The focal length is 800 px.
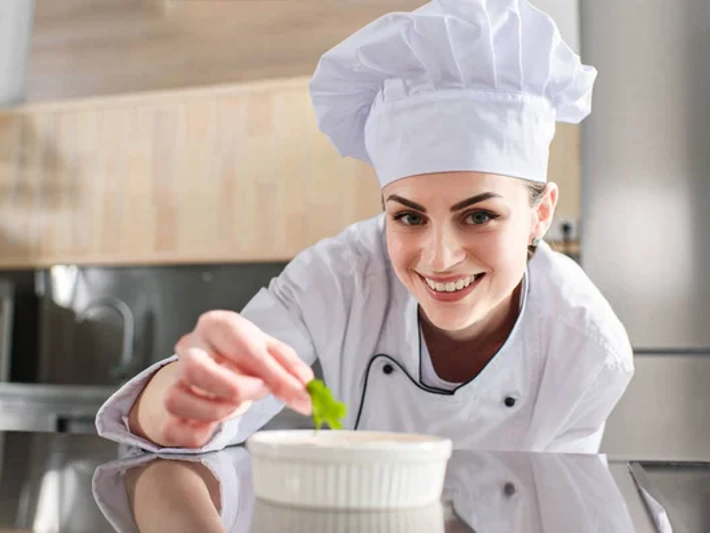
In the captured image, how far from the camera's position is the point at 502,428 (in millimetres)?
1050

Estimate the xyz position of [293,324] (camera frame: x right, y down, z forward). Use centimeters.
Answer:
(-8, 8, 109)

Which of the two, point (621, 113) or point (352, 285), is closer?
point (352, 285)

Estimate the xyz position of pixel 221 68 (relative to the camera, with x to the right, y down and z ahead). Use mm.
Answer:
(-410, -609, 2471)

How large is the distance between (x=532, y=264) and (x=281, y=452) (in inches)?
29.8

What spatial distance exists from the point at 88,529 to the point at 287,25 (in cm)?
223

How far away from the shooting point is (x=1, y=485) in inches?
21.0

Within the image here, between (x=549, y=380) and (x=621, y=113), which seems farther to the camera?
(x=621, y=113)

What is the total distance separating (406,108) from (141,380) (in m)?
0.43

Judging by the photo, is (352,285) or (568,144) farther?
(568,144)

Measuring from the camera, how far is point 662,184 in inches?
77.5

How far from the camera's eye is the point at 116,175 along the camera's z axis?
2.44 meters

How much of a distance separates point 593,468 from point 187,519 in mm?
373

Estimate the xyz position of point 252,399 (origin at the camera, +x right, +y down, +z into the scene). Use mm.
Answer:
(-74, 96, 579)

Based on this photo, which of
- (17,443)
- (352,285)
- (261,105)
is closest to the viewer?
(17,443)

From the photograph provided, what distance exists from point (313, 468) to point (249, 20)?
2.23 metres

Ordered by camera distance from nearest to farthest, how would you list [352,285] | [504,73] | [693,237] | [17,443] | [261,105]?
[17,443] < [504,73] < [352,285] < [693,237] < [261,105]

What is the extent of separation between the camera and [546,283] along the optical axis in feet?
3.64

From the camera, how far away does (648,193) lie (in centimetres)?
198

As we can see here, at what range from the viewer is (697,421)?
1.84 m

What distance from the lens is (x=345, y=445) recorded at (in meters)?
0.46

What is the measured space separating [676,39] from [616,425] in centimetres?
97

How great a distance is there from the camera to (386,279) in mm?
1138
